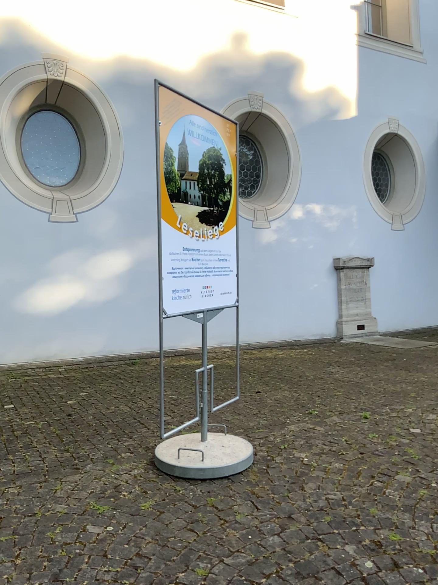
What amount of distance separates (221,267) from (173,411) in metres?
1.76

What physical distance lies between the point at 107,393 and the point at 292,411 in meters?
1.95

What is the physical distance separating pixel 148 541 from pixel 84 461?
3.45 feet

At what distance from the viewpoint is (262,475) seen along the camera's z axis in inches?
114

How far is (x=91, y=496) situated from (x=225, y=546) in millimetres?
849

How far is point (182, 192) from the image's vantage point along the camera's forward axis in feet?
9.71

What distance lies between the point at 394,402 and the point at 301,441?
146cm

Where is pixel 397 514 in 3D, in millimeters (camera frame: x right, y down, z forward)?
(892, 1135, 2418)

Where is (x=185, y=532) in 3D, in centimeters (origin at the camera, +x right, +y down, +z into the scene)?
(-16, 115, 227)

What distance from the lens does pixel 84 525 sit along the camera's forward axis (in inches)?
90.9

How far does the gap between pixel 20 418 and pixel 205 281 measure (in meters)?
2.15

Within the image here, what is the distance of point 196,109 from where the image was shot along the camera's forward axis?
294 centimetres

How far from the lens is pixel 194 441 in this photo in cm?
318

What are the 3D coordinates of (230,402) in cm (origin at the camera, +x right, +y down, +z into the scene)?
(11, 107, 447)

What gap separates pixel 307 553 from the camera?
6.91 feet

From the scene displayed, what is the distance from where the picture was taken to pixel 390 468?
297 centimetres

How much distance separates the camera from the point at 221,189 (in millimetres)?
3311

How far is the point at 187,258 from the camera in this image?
9.84 feet
